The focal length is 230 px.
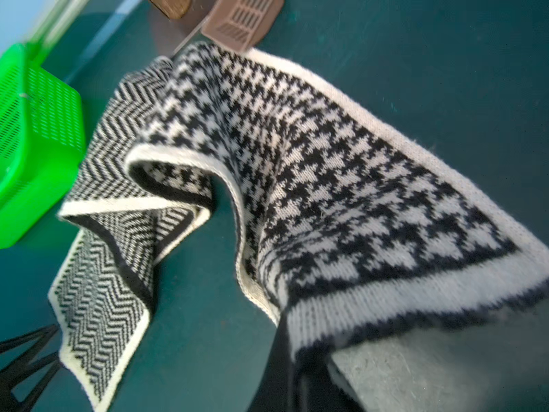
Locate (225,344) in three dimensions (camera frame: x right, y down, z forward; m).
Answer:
(-0.050, 0.134, 0.252)

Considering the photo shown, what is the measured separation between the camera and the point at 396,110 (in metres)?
0.201

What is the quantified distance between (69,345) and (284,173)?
0.413 meters

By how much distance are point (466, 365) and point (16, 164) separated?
56.4 cm

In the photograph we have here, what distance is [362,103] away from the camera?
0.710ft

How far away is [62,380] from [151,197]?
32.4 cm

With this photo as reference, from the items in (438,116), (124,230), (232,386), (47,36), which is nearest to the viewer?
(438,116)

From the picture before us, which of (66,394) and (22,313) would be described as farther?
(22,313)

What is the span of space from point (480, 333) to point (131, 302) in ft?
1.213

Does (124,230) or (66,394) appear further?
(66,394)

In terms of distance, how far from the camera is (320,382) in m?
0.061

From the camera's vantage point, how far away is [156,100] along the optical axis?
0.289 meters

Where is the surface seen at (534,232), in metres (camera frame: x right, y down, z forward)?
(0.180, 0.017, 0.148)

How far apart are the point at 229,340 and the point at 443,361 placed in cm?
19.2

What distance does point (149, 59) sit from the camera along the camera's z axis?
1.308 ft

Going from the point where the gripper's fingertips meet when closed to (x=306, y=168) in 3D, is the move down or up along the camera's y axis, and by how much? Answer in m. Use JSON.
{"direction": "up", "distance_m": 0.078}

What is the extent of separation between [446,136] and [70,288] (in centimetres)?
54.4

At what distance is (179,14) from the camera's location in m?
0.362

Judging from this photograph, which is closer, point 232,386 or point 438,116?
point 438,116

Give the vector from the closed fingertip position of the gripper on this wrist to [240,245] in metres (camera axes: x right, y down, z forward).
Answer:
(-0.044, -0.012, 0.134)

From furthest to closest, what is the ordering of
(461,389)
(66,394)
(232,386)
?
(66,394) → (232,386) → (461,389)

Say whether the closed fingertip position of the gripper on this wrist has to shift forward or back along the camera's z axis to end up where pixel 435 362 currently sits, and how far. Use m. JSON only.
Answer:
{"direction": "forward", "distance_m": 0.070}

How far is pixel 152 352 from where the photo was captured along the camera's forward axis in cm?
29.9

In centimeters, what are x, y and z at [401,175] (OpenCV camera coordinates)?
(10.1, -2.3, 17.4)

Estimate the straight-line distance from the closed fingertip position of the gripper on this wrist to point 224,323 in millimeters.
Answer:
185

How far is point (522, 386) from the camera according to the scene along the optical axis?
0.469ft

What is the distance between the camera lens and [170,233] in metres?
0.300
